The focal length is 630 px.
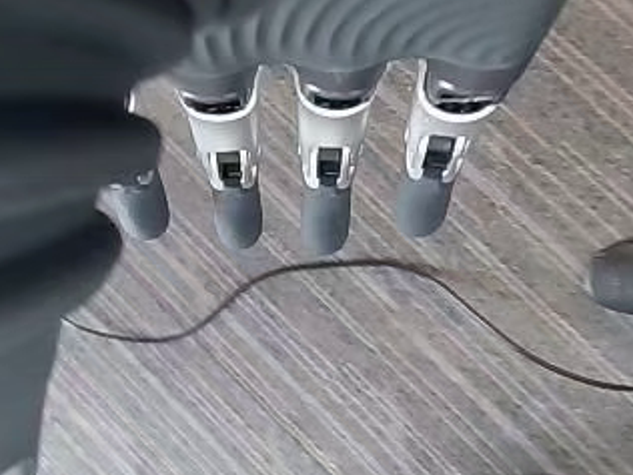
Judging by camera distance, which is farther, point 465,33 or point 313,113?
point 313,113

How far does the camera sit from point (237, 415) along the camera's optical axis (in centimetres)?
73.9

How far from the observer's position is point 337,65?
0.104 metres

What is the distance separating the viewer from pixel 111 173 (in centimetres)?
6.5

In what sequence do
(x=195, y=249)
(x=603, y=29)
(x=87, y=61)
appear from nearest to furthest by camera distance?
(x=87, y=61), (x=603, y=29), (x=195, y=249)

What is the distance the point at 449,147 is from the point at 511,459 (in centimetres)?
57.2

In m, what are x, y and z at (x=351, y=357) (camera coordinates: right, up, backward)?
(0.038, -0.133, -0.682)

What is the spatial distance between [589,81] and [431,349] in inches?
11.12

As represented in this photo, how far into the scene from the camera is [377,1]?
0.289 feet

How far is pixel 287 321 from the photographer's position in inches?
27.70

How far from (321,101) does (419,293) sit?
51.1cm

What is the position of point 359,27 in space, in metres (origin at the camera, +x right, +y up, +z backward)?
(0.006, 0.029, -0.094)

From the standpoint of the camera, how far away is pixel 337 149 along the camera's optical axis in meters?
0.176

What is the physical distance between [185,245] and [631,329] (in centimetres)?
47.1

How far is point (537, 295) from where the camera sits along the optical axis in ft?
2.012

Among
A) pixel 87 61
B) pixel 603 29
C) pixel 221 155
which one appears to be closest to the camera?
pixel 87 61

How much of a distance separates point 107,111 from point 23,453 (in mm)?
37

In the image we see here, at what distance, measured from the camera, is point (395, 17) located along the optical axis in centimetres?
9.3

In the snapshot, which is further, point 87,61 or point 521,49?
point 521,49

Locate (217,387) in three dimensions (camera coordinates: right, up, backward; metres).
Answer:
(-0.120, -0.183, -0.743)

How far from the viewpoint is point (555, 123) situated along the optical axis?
0.594 meters

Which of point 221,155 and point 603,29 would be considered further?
point 603,29
